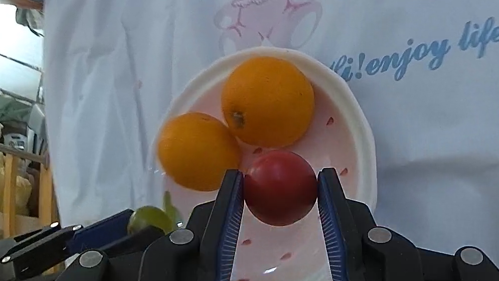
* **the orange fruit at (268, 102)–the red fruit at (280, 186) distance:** 7.8 cm.
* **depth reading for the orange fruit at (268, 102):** 18.6 cm.
